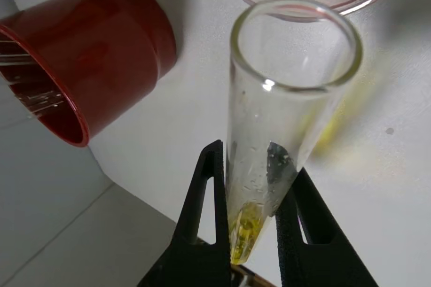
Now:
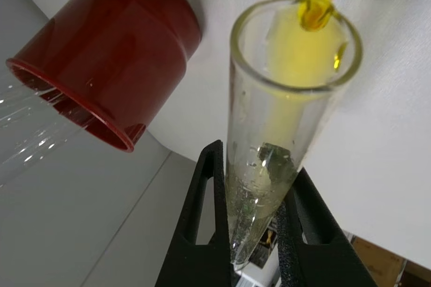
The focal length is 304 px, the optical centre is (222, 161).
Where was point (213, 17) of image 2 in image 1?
[190, 45]
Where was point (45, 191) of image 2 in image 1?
out of view
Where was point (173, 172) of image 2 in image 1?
[109, 206]
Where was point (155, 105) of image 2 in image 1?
[121, 107]
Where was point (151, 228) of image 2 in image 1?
[70, 264]
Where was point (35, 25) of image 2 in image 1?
hidden
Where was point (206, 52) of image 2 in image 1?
[175, 78]
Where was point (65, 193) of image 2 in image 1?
out of view
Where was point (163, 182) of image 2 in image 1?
[96, 215]
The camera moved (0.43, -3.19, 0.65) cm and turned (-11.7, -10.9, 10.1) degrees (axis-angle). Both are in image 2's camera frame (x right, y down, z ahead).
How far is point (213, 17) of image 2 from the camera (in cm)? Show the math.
Same point in image 1: (190, 45)
Lens distortion: small
With the camera's turn undone = (190, 45) rotated by (11.7, 10.9, -10.1) degrees = (220, -28)
Shift in y = -28 − 17 = -45 px
Pixels from centre = -28 − 161 = -189 px
Depth = (focal length × move down − pixels from centre × move ahead) ÷ shift = (304 × (-3.19) − (-189) × 0.65) ÷ (-45) = (-969.76 − (-122.85)) ÷ (-45) = -846.91 ÷ (-45) = 18.8 cm
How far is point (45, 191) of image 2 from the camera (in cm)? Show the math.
Same point in image 1: out of view, so can't triangulate
Depth by eye ≈ 40.1 cm
